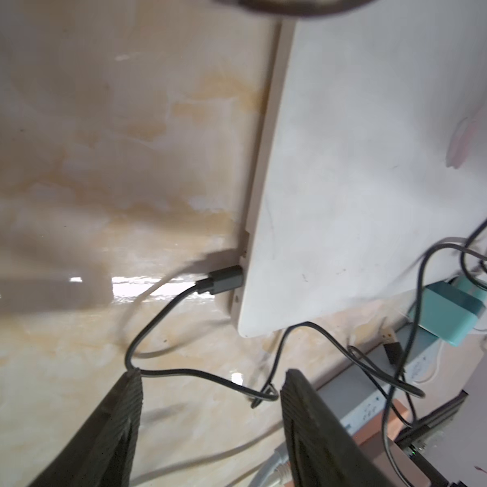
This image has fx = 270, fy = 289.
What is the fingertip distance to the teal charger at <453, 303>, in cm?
27.4
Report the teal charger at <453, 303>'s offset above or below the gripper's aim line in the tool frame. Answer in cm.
7.8 down
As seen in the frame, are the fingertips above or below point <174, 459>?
above
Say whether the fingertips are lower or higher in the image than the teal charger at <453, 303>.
lower
